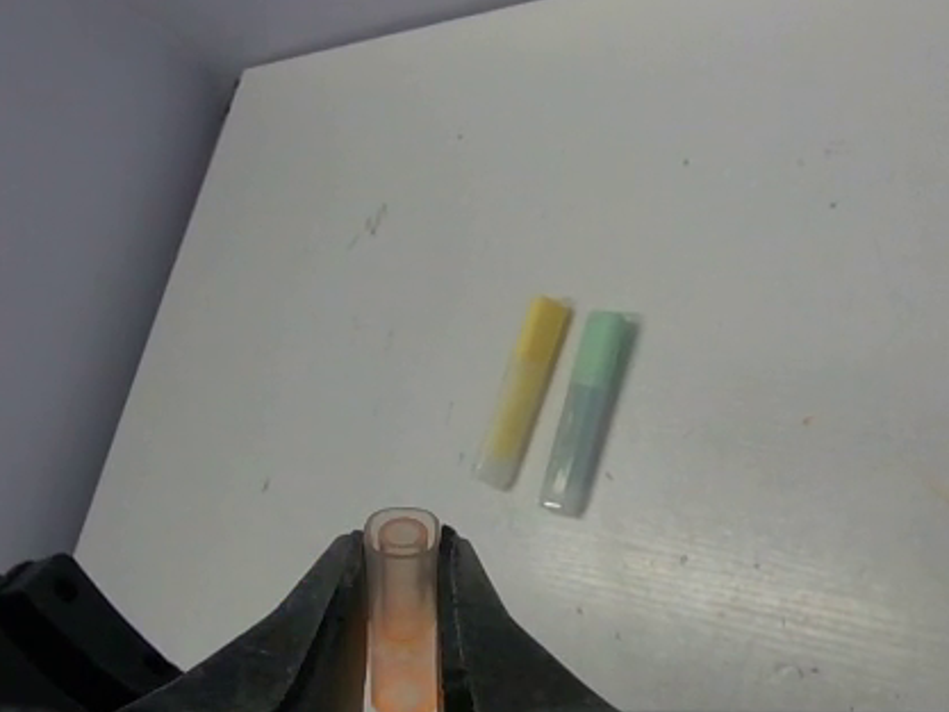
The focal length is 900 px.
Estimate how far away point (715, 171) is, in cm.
51.3
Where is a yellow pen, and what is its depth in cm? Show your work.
Pixel: (535, 356)
Opposite edges: (490, 483), (554, 298)
Size in pixels = √((554 − 490)² + (483 − 298)²) = 196 px
Real size ≈ 11.8 cm
Depth = focal length × real size / size in pixels = 900 × 11.8 / 196 = 54.2 cm
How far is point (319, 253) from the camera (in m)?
0.707
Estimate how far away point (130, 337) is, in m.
0.862
